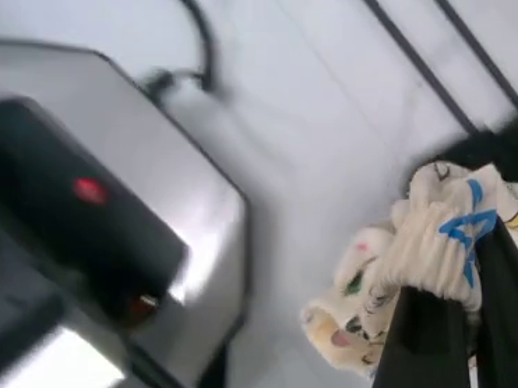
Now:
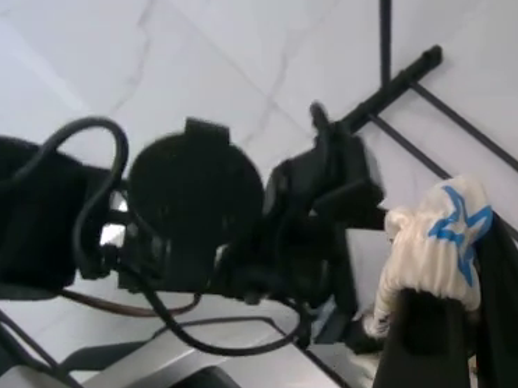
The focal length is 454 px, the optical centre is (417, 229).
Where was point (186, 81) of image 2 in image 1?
out of view
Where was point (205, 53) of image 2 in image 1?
out of view
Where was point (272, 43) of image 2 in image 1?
out of view
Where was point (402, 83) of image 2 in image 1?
out of view
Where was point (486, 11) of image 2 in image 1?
out of view
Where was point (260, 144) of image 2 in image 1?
out of view
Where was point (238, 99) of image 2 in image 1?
out of view
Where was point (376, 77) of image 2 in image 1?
out of view
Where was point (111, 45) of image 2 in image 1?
out of view
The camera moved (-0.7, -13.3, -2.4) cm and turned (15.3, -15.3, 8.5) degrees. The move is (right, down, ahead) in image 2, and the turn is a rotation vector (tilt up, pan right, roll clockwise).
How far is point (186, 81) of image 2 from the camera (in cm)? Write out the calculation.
Same point in image 1: out of view, so can't triangulate
Depth ≈ 109.8 cm
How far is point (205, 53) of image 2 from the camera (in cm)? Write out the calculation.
Same point in image 1: out of view, so can't triangulate
Depth ≈ 113.5 cm
